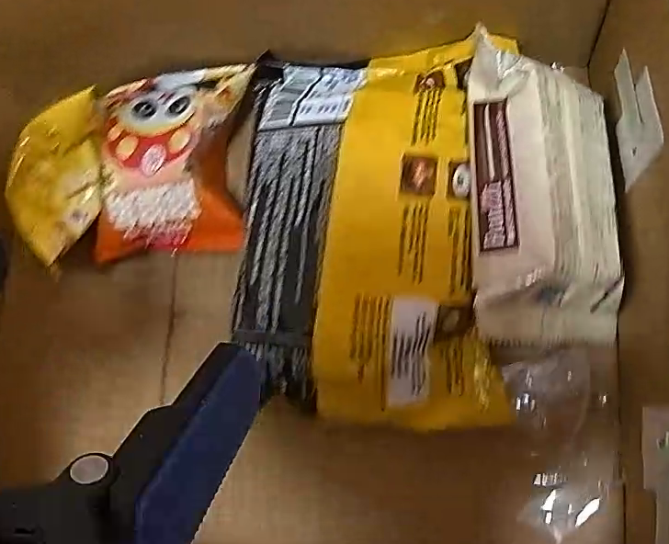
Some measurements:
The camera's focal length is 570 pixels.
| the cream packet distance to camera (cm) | 18 |
